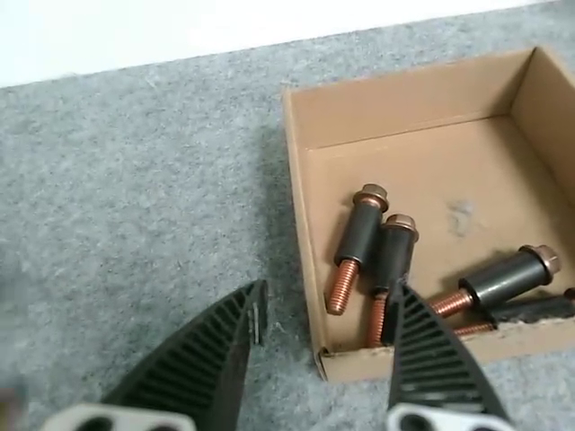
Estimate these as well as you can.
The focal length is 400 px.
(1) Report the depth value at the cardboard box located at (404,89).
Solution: 242 millimetres from the camera.
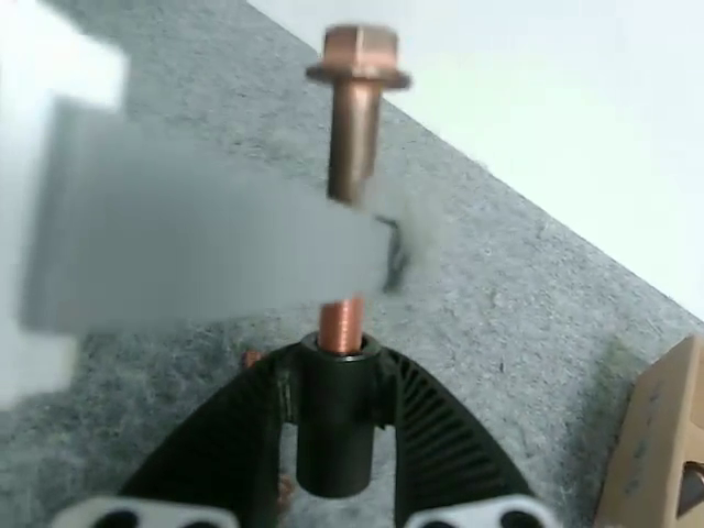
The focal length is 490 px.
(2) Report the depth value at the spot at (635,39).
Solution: 377 millimetres from the camera.
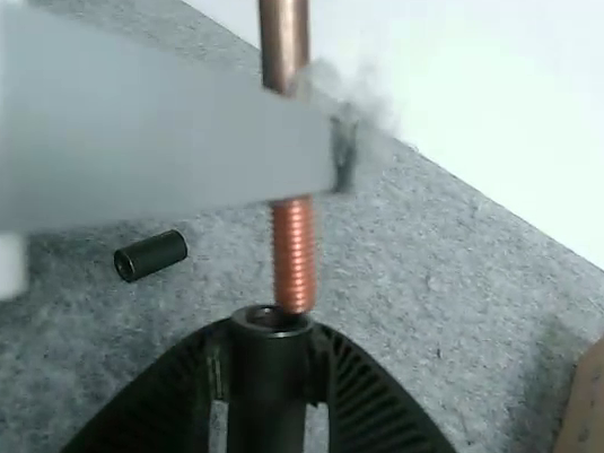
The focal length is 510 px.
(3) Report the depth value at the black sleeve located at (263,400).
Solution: 112 millimetres from the camera.
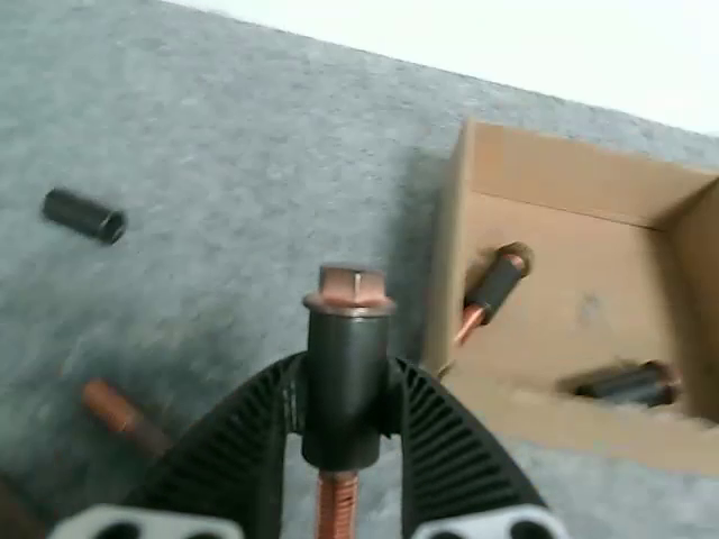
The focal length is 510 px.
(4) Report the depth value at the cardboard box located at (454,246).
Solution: 214 millimetres from the camera.
